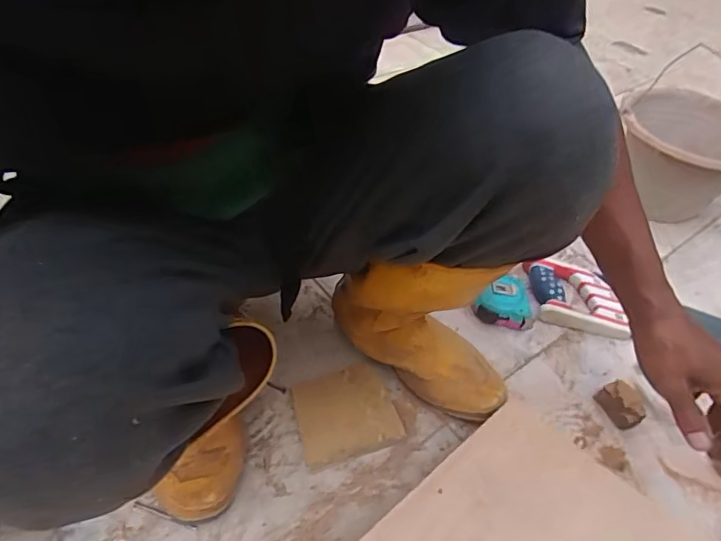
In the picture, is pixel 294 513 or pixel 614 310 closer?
pixel 294 513

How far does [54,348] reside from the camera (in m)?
0.179

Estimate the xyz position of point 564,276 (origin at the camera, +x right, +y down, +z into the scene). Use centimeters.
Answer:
(32.3, 1.0, 76.8)

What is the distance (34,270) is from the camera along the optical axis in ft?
0.643

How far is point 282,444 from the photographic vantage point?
0.557m

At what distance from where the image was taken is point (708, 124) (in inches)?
35.76

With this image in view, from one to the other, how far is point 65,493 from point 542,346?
0.618 meters

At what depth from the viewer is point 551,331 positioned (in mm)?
704

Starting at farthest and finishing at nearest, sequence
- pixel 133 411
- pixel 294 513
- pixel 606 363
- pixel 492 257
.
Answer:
pixel 606 363 → pixel 294 513 → pixel 492 257 → pixel 133 411

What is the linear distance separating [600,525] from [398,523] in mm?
185

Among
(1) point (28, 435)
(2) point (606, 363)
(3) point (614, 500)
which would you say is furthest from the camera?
(2) point (606, 363)

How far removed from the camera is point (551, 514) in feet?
1.480

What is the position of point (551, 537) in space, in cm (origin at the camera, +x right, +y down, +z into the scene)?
(17.1, 24.0, 43.6)

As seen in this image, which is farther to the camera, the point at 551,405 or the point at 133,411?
the point at 551,405

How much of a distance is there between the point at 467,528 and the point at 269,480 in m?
0.217

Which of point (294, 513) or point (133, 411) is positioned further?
point (294, 513)

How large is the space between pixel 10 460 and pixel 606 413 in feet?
2.037

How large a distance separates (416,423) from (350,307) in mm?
165

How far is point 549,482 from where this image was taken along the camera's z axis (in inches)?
18.66

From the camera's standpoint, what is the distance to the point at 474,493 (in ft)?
1.510

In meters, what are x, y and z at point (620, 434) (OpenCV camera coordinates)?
(0.316, 0.199, 0.590)

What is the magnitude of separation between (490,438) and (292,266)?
27.6cm

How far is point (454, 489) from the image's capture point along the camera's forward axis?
462 millimetres
